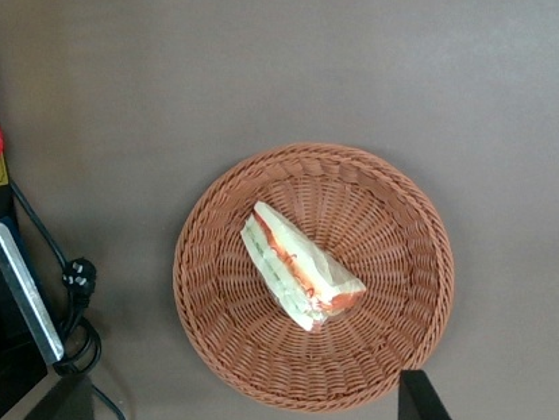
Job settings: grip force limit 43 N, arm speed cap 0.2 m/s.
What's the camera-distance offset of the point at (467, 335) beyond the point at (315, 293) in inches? 4.9
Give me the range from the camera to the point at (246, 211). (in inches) 22.9
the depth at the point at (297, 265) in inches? 19.7
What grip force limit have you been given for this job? The grip force limit is 43 N.
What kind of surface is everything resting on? Things are resting on a plain, smooth grey surface.
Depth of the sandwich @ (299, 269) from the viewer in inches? 19.6
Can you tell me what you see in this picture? I see a wrapped sandwich in a round brown wicker basket, with a black cable and plug and part of a dark and silvery object at the left edge.
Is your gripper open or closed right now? It looks open.
